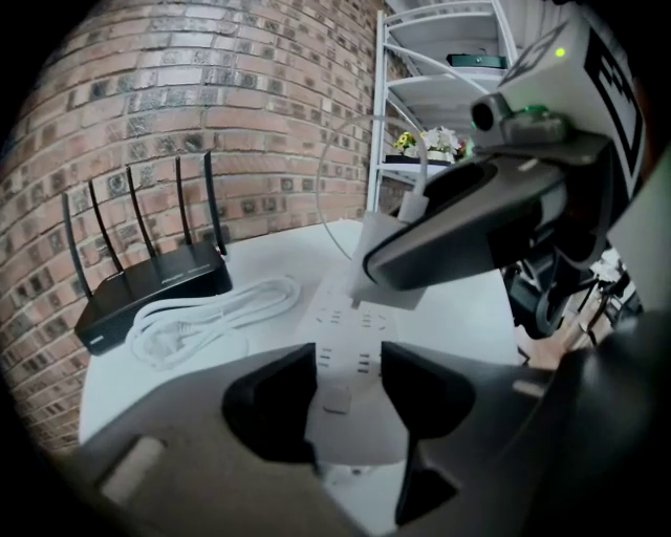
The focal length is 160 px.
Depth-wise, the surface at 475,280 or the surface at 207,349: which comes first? the surface at 207,349
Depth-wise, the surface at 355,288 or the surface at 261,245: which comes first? the surface at 355,288
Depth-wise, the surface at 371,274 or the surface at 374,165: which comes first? the surface at 371,274
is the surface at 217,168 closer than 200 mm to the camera no
